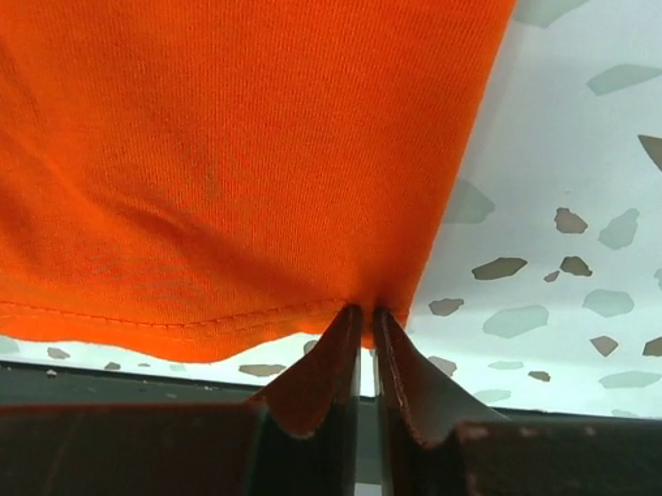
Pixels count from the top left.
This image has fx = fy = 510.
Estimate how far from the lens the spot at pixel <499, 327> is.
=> The camera is 15.1 centimeters from the spot at pixel <499, 327>.
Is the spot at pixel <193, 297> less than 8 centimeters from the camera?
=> no
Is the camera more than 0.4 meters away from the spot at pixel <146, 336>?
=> no
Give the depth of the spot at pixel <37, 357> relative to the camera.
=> Estimated at 21.2 centimeters.
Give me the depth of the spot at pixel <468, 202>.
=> About 11.1 centimeters from the camera.
